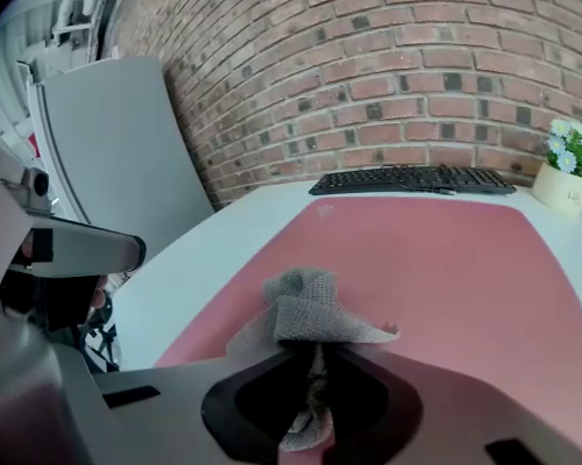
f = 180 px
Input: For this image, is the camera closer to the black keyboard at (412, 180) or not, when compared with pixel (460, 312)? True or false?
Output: False
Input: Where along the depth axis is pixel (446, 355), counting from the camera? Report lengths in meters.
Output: 0.073 meters
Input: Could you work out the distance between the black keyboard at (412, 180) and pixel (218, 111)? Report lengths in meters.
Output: 0.715 meters
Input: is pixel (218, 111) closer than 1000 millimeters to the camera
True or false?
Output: True
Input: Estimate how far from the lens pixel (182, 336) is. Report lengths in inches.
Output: 6.5 inches
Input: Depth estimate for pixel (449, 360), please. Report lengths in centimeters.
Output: 6.9 centimeters
